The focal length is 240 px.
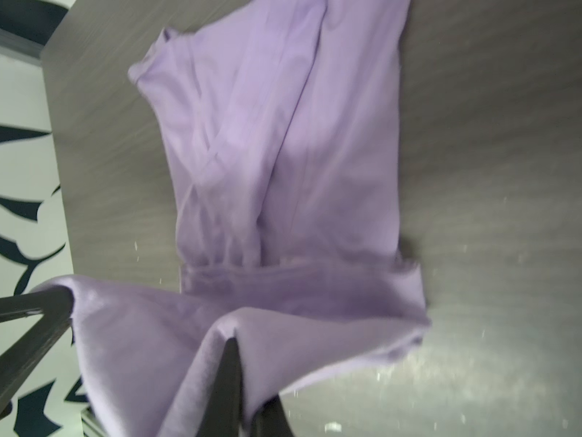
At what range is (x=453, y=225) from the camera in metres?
0.166

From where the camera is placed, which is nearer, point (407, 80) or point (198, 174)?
point (407, 80)

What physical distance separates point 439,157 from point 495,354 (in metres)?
0.115

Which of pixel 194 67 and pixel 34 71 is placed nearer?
pixel 194 67

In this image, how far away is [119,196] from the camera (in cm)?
33.5

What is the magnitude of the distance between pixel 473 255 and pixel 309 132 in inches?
5.07

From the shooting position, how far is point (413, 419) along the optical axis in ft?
0.611

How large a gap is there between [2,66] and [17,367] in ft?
2.066

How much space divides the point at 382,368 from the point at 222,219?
0.174 m

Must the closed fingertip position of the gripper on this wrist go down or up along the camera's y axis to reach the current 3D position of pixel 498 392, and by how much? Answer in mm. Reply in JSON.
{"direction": "down", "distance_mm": 46}

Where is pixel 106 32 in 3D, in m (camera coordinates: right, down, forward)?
(-0.261, -0.247, 0.314)

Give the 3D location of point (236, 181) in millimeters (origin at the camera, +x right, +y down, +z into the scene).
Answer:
(-52, -32, 219)

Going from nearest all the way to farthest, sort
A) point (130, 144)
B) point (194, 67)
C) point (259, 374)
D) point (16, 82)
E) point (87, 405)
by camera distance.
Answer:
point (259, 374), point (194, 67), point (130, 144), point (16, 82), point (87, 405)

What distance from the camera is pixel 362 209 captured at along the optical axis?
183 mm

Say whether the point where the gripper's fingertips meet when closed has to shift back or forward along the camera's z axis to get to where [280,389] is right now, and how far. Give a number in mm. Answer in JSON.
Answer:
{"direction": "back", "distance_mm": 19}

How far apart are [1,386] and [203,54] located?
271 millimetres

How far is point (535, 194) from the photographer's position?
0.150m

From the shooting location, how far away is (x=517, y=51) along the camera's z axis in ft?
0.487

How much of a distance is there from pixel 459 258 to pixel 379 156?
0.077m

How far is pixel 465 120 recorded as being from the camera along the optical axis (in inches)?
6.28

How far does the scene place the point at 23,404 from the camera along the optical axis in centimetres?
39.6

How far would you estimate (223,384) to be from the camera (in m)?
0.065

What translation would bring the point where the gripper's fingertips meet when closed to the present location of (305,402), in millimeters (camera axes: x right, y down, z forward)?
(26, 105, 131)

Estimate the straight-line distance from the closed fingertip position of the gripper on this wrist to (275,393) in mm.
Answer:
26

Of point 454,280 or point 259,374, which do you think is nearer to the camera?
point 259,374

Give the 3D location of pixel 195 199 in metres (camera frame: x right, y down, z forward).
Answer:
(-0.102, -0.019, 0.246)

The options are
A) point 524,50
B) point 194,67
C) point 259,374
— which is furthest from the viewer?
point 194,67
